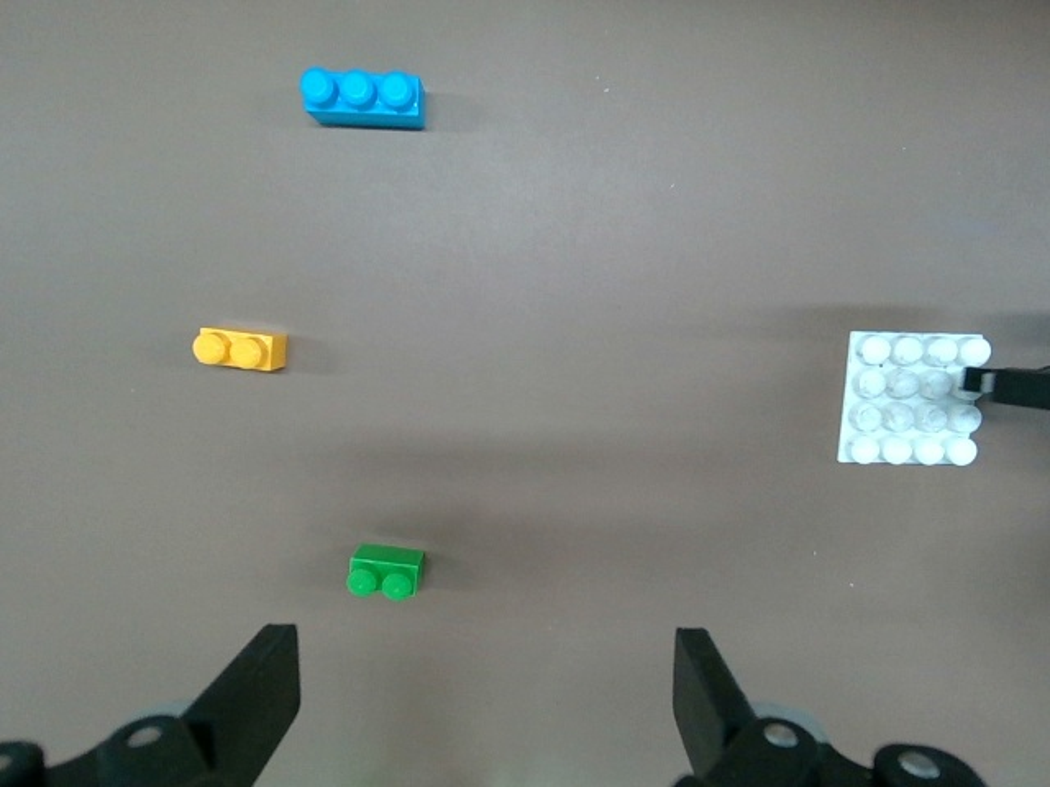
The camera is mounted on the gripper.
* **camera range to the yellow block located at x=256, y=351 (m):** 0.543
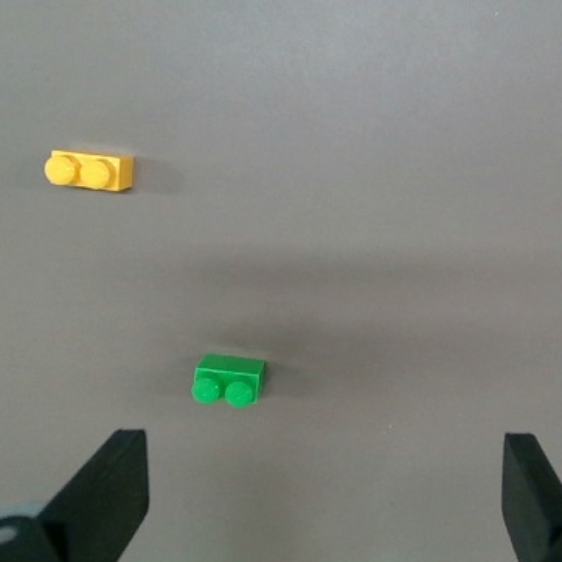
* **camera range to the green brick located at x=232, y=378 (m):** 0.589
